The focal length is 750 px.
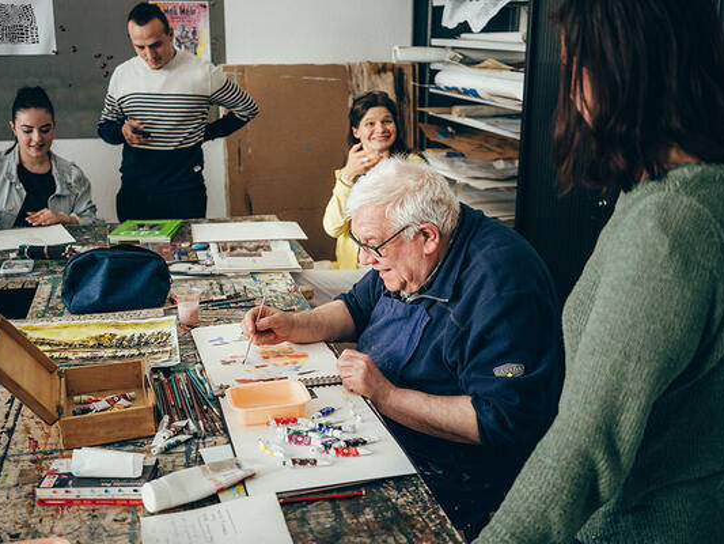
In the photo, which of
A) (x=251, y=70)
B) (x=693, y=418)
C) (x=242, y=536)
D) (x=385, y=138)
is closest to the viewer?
(x=693, y=418)

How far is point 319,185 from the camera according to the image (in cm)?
490

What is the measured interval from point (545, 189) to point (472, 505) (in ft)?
5.52

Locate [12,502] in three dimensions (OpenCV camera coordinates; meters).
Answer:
(-0.58, 0.38, 1.24)

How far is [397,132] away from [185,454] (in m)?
2.19

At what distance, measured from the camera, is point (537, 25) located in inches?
116

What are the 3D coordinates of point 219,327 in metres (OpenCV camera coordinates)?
(-0.39, 0.15, 2.07)

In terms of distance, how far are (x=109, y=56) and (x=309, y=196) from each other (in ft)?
4.79

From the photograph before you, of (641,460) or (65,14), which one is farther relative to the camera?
(65,14)

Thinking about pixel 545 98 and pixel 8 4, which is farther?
pixel 8 4

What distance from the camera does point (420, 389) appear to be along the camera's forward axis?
5.80ft

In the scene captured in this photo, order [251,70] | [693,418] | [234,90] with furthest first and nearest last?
[251,70] > [234,90] > [693,418]

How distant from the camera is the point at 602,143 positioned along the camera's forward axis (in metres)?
0.92

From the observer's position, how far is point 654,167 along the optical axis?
3.01ft

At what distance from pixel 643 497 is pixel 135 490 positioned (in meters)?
0.81

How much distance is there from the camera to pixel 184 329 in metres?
2.08

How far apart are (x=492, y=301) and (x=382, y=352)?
0.38 meters

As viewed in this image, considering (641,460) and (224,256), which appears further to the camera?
(224,256)

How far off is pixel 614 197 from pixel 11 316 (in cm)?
235

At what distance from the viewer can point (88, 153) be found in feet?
14.8

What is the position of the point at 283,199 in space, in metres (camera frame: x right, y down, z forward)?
(-0.51, -0.47, 4.85)

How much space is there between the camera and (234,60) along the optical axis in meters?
4.62

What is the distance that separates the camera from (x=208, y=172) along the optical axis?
4732 millimetres
